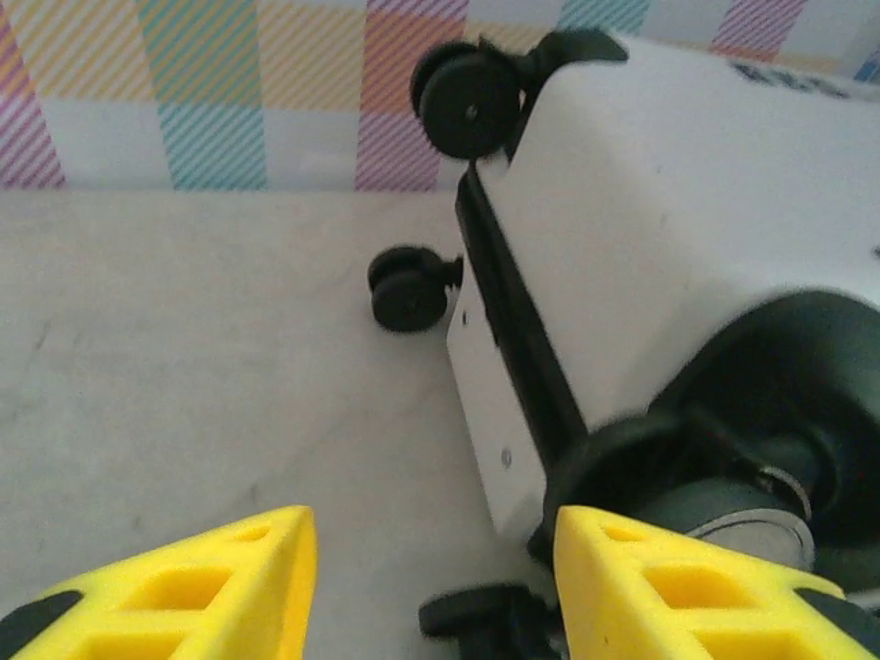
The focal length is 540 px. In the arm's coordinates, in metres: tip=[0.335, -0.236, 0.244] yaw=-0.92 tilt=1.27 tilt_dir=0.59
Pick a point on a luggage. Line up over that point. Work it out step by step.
Luggage: pixel (646, 206)
Where the gripper would land: below the picture
Error right in the picture ≈ 0.076 m
Error up in the picture ≈ 0.126 m
Picture right, in the arm's axes = (cos(yaw), sin(yaw)) = (cos(-0.92), sin(-0.92)) = (0.606, -0.796)
Picture up, in the arm's axes = (-sin(yaw), cos(yaw)) = (0.796, 0.606)
Move = error right × picture right + error up × picture up = 0.076 × (0.606, -0.796) + 0.126 × (0.796, 0.606) = (0.146, 0.016) m
New position = tip + move = (0.335, -0.236) + (0.146, 0.016) = (0.481, -0.220) m
Length of the move = √(0.146² + 0.016²) = 0.147 m
Lined up already (within 0.02 m)? 0.147 ≥ 0.02, so no
